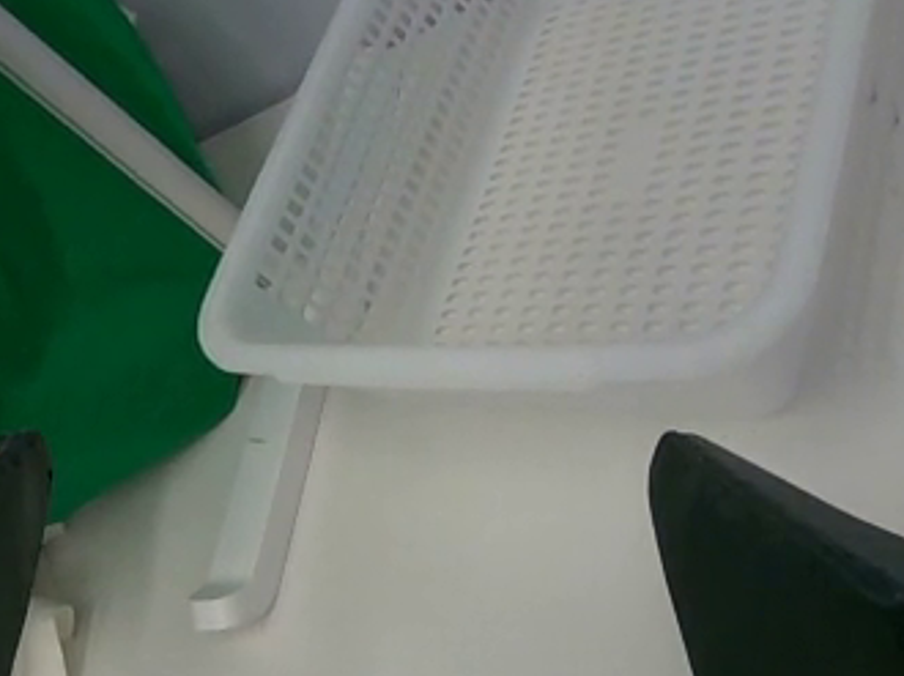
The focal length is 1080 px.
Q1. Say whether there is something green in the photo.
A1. Yes, there is.

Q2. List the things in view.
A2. A white plastic basket with holes, a green cloth-like item, white bar-shaped pieces and dark gripper fingers are in view on a white surface.

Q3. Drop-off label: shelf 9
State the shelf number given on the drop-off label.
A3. Shelf 9

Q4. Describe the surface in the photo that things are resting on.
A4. A plain white surface

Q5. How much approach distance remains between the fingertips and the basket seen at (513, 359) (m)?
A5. 0.135

